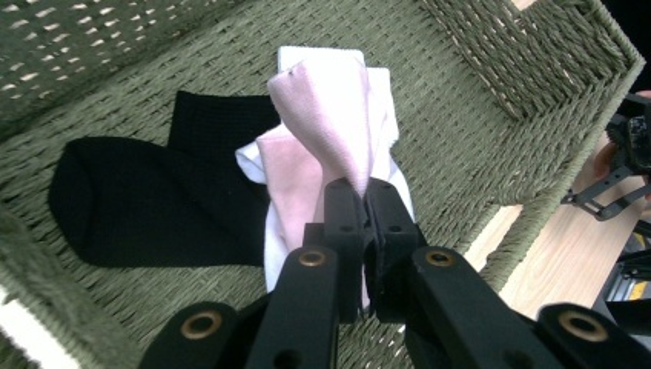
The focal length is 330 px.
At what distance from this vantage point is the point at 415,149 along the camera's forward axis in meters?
0.298

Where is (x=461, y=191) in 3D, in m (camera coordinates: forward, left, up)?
(0.304, -0.124, -0.006)

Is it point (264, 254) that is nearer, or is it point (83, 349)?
point (83, 349)

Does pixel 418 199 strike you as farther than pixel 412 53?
No

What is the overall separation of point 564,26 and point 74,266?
38.6 centimetres

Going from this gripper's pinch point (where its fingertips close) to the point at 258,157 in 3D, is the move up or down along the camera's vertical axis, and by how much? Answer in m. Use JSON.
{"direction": "up", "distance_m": 0.025}

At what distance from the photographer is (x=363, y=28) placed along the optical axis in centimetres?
30.4

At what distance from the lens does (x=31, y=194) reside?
0.652 ft

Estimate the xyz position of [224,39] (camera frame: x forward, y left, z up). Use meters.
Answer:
(0.258, 0.078, 0.113)

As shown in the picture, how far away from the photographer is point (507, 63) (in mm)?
309

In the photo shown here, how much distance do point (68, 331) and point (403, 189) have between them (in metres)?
0.221

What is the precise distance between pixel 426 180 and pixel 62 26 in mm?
272

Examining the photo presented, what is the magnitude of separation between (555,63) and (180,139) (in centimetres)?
30.6

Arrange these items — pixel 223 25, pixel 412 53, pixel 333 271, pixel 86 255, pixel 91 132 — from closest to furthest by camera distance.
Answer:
pixel 333 271 < pixel 86 255 < pixel 91 132 < pixel 223 25 < pixel 412 53

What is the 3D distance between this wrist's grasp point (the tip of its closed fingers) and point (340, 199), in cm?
1.9

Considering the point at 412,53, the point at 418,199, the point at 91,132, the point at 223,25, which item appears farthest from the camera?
the point at 412,53

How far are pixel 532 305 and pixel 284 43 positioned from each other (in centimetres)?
32.9

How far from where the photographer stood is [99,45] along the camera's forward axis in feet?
0.677

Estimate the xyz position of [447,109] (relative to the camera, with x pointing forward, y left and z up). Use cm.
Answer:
(31.9, -11.7, 7.2)

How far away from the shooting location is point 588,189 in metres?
0.302

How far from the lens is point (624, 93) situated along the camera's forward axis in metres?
0.229

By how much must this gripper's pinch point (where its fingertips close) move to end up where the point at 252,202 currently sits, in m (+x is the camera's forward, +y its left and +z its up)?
(0.106, 0.058, -0.004)

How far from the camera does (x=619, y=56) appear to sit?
24.8 centimetres

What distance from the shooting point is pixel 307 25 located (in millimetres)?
285

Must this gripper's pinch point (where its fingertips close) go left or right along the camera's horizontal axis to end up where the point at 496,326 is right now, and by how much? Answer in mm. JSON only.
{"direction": "right", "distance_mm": 18}

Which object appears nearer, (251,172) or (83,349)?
(83,349)

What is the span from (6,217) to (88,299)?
6.0cm
